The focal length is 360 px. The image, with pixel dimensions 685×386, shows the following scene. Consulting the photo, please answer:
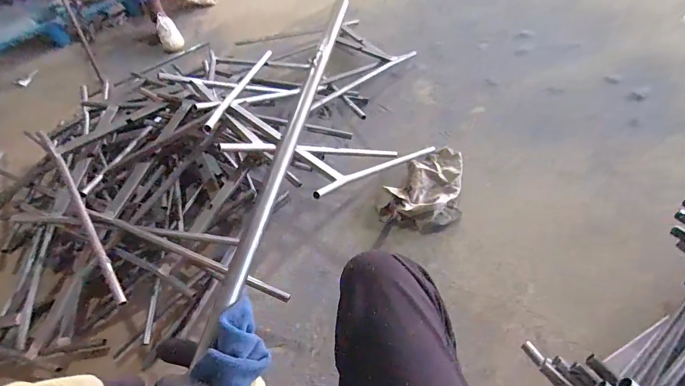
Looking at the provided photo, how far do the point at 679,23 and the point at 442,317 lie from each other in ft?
6.369

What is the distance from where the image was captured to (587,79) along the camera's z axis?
1.451 meters

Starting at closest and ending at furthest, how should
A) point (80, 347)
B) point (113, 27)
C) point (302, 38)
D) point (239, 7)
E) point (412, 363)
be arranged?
point (412, 363), point (80, 347), point (302, 38), point (239, 7), point (113, 27)

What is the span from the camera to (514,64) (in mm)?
1573

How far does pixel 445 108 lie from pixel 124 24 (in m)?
1.904

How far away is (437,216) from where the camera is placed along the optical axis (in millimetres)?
1042

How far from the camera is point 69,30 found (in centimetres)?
188.9

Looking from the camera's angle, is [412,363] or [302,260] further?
[302,260]

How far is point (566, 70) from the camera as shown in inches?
59.14

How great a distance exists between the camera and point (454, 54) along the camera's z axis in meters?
1.651

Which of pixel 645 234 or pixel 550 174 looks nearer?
pixel 645 234

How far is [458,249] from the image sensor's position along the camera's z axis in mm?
981

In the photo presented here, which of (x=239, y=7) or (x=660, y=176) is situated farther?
(x=239, y=7)

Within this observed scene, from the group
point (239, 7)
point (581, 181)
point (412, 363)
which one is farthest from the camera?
point (239, 7)

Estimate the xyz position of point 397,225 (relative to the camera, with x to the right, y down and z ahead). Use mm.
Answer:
(159, 93, 1049)

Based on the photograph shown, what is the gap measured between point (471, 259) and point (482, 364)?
0.820 feet

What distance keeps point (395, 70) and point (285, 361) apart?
1.122 metres

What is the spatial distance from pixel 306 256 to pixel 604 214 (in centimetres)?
90.4

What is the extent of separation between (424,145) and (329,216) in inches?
17.77

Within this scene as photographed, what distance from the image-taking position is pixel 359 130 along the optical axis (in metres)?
1.313

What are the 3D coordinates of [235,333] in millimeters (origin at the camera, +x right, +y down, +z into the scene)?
(-84, 110, 285)

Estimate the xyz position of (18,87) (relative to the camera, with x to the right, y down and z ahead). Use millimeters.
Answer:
(-1604, -520, 1803)

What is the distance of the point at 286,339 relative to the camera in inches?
34.83
